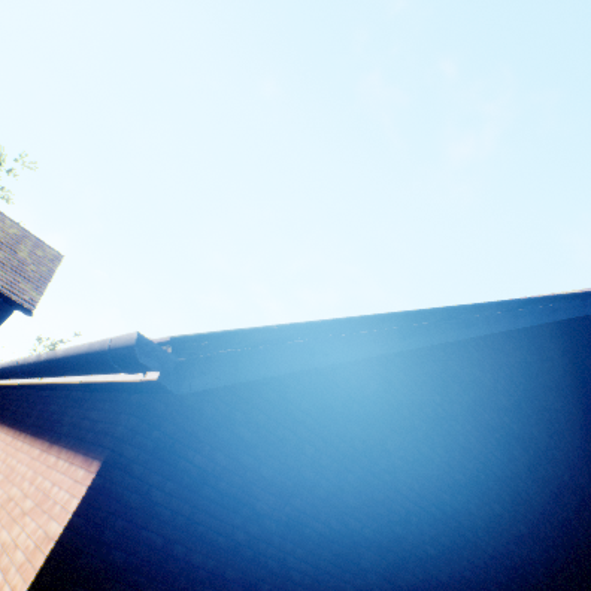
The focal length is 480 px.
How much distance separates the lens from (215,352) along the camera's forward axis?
9.24 feet

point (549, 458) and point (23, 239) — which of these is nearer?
point (549, 458)

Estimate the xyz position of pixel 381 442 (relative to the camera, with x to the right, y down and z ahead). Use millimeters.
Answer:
(815, 1403, 4468)

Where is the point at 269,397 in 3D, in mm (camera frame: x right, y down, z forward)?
(-202, 818, 3744)

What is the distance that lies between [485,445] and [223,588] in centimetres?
361

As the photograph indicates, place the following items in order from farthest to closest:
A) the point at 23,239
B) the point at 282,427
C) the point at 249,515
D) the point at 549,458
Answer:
the point at 23,239
the point at 549,458
the point at 282,427
the point at 249,515

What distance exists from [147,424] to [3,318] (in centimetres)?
1878

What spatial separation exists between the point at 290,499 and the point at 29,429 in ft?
9.12

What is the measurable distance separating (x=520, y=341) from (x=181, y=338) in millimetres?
5307

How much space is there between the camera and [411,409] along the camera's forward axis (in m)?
4.81

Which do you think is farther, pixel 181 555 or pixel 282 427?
pixel 282 427

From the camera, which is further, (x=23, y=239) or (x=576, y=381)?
(x=23, y=239)

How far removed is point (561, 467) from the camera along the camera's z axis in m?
6.73

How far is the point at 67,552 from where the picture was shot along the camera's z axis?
2.71 meters

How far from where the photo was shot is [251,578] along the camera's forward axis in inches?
134

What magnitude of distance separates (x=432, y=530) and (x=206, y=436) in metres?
2.81

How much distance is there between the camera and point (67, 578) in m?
2.69

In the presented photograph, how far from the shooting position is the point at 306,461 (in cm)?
388

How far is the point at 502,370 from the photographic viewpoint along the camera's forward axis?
19.9 ft

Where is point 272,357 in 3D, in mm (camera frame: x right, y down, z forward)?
(-151, 424, 3178)

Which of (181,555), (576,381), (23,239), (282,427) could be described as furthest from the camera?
(23,239)

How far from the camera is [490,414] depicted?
18.8 ft

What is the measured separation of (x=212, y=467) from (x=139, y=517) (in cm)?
57
